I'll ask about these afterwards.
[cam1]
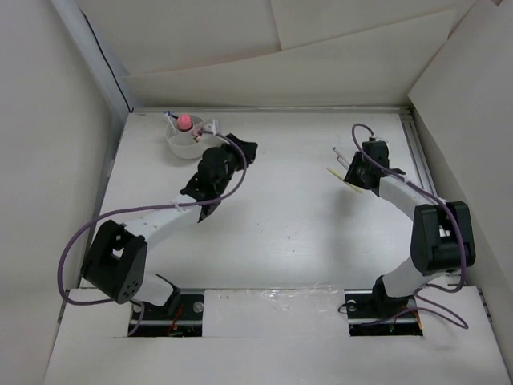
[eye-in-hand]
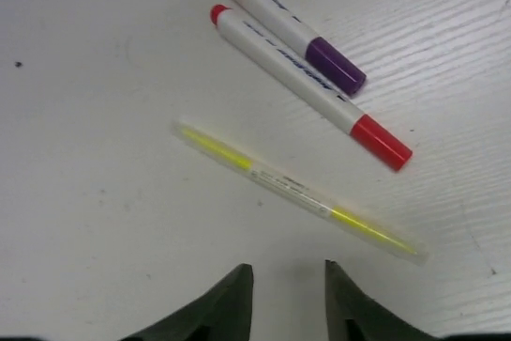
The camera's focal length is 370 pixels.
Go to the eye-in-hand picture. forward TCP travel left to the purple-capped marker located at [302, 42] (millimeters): 102
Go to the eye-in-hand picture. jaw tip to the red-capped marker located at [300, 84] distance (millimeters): 95
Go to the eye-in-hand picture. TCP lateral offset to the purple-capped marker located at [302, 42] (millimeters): right: 6
